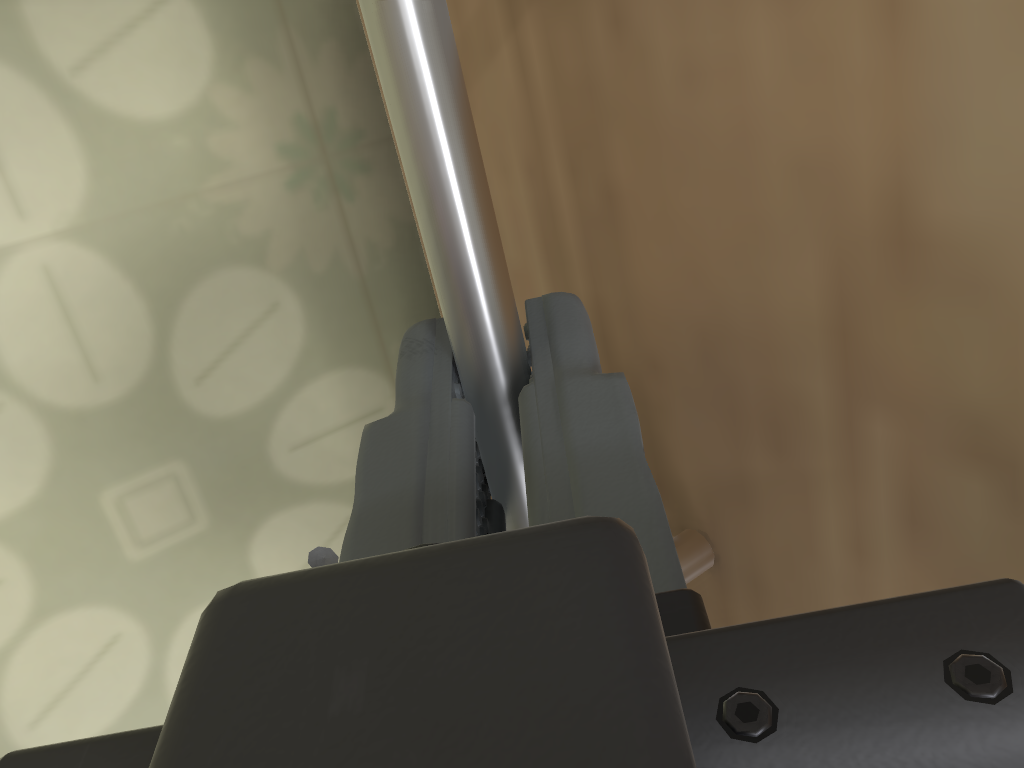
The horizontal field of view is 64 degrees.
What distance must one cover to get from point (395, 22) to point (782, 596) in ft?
0.405

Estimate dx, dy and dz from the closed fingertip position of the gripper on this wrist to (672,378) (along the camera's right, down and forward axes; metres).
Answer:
(0.033, 0.002, 0.003)

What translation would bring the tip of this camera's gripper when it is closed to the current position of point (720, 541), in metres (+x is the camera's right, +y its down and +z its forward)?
(0.044, 0.036, 0.011)

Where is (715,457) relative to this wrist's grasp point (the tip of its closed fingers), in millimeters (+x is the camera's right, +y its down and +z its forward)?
(41, 18, 2)

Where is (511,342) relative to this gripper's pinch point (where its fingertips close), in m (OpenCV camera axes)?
(0.001, -0.003, -0.027)

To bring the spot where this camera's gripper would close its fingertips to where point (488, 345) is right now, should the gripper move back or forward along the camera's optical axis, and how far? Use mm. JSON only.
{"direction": "back", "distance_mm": 29}

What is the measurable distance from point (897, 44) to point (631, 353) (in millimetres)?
81

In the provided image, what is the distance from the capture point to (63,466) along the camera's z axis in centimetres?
45.3

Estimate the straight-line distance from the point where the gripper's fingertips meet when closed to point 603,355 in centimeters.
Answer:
2.9

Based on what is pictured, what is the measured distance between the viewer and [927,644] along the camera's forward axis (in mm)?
66

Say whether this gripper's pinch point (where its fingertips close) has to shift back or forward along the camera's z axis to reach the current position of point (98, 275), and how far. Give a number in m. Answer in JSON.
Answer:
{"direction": "forward", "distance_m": 0.285}

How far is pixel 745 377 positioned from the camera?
14.4cm

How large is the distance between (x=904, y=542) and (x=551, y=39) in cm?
10.6

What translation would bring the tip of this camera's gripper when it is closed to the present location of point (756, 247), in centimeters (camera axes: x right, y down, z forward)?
(4.0, -1.8, -2.8)

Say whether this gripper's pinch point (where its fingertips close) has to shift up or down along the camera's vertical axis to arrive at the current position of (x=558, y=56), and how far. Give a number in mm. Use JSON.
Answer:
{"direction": "up", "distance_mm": 57}

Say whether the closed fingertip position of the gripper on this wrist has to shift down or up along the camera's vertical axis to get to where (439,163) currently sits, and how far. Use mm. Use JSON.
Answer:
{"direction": "up", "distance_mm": 29}

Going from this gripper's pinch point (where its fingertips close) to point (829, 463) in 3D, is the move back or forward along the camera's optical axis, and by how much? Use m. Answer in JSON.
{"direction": "back", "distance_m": 0.023}

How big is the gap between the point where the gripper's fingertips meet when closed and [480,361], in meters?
0.028

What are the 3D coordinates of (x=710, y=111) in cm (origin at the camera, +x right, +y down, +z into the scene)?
(3.1, -4.2, 12.7)

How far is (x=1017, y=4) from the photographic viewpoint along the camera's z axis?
0.087 meters
